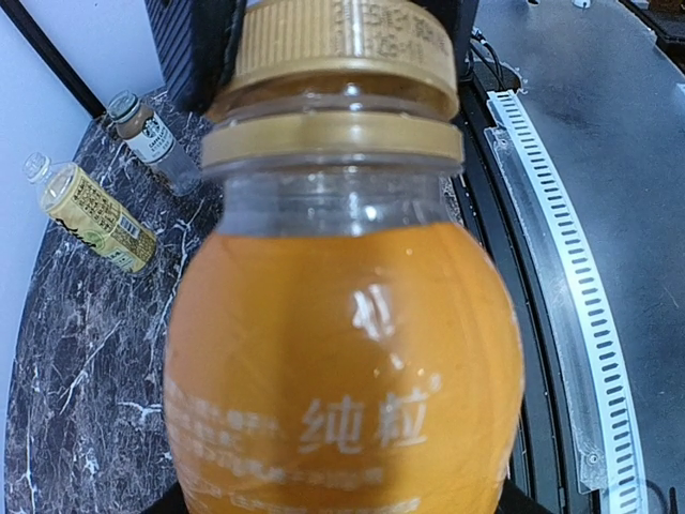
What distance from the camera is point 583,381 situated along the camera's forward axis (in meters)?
0.262

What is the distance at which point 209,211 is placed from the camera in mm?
455

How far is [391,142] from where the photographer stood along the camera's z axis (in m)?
0.054

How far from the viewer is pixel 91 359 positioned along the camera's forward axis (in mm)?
398

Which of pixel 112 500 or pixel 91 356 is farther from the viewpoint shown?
pixel 91 356

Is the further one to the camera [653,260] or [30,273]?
[30,273]

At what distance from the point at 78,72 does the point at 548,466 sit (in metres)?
1.091

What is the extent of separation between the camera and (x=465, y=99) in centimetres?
43.8

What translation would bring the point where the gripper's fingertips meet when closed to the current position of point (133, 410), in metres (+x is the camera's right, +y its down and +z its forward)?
(-0.233, 0.121, 0.262)

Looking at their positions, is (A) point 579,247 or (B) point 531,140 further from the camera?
(B) point 531,140

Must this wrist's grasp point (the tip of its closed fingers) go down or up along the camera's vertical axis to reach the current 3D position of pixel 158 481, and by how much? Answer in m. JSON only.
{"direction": "down", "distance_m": 0.183}

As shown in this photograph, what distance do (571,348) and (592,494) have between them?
13.7 cm

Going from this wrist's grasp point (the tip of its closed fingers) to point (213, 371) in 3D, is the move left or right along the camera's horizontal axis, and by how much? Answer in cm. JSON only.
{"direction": "left", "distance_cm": 2.1}

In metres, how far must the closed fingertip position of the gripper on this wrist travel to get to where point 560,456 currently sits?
0.270

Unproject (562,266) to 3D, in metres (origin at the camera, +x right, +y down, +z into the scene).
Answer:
(0.224, 0.008, 0.313)

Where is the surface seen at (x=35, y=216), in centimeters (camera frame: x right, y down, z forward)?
(-58.9, -8.2, 55.8)

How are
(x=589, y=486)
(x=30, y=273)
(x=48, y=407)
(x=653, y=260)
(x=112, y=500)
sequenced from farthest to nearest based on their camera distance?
(x=30, y=273)
(x=48, y=407)
(x=112, y=500)
(x=653, y=260)
(x=589, y=486)

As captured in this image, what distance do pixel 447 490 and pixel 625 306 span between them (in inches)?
13.70

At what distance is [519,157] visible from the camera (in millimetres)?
378

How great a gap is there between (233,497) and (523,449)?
0.297 metres

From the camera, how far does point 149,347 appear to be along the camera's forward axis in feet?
1.266

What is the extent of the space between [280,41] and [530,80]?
52.4cm

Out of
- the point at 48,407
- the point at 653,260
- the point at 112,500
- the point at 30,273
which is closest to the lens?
the point at 653,260

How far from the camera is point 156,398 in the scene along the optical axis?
1.162ft

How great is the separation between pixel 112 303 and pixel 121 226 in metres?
0.125

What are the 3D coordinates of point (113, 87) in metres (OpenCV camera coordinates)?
(-0.533, -0.414, 0.715)

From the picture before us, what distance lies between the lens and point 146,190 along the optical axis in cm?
51.3
